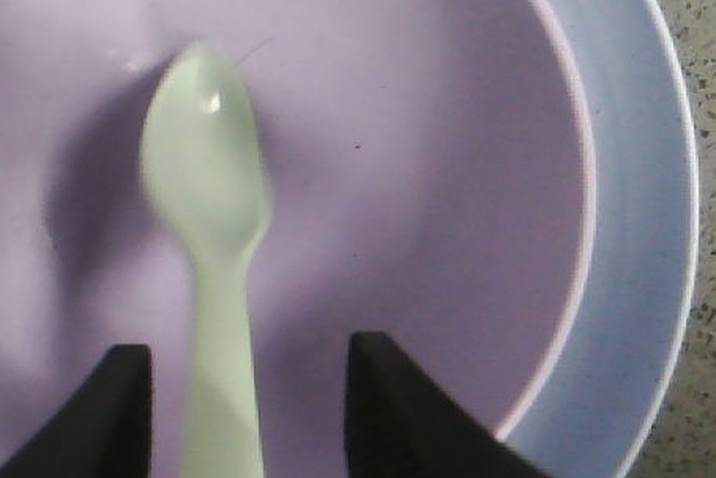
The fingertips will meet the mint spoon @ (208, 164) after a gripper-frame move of 0.008 m to the left, 0.015 m up and 0.060 m forward.
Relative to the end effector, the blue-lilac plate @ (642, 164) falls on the right.
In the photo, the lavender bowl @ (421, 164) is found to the right of the gripper.
